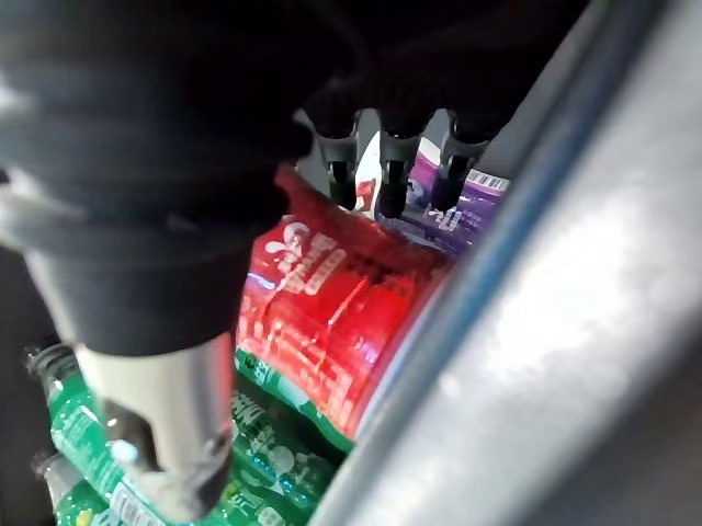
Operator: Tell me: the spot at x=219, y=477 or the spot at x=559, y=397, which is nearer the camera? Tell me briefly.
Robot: Pretty sure it's the spot at x=559, y=397.
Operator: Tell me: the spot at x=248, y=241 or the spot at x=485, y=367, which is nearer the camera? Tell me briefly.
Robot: Pretty sure it's the spot at x=248, y=241.
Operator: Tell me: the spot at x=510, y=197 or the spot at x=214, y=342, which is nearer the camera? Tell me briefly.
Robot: Pretty sure it's the spot at x=214, y=342.
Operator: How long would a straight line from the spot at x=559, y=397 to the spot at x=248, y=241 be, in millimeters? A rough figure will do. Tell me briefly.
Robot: My estimate is 76 millimeters.
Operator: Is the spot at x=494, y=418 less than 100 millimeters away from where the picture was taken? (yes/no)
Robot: Yes
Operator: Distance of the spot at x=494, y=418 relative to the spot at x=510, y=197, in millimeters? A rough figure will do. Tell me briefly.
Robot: approx 59 millimeters
